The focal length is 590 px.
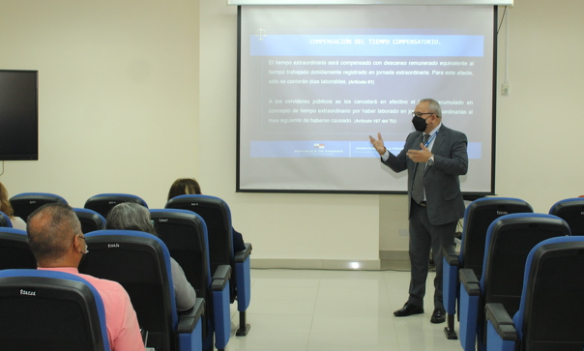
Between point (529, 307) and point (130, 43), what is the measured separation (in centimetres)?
568

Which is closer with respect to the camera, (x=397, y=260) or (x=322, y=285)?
(x=322, y=285)

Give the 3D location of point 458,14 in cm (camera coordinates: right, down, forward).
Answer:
(172, -166, 607)

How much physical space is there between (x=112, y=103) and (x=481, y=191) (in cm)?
428

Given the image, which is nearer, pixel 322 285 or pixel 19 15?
pixel 322 285

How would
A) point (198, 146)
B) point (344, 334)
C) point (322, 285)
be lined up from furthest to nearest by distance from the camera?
1. point (198, 146)
2. point (322, 285)
3. point (344, 334)

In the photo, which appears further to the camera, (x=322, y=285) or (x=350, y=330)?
(x=322, y=285)

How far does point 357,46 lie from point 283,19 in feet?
2.70

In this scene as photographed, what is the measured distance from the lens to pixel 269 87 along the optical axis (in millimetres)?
6201

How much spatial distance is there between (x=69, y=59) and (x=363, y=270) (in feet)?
13.7

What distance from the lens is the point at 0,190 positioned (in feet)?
12.0

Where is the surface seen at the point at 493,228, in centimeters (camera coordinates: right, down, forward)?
(100, 26, 294)

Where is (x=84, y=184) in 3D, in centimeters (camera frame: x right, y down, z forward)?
(-248, 10, 704)

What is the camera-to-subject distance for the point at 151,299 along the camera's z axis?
8.22ft

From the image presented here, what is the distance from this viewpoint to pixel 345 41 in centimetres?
613

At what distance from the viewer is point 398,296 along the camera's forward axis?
17.5ft

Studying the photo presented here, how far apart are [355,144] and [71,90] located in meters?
3.43

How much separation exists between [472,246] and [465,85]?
2.90 metres

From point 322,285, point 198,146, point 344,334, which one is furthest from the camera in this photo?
point 198,146

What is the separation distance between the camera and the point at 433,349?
4.03 meters

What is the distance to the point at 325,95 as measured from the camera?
20.3 feet

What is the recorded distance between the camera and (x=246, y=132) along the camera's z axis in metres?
6.25

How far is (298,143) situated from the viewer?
6.22 metres
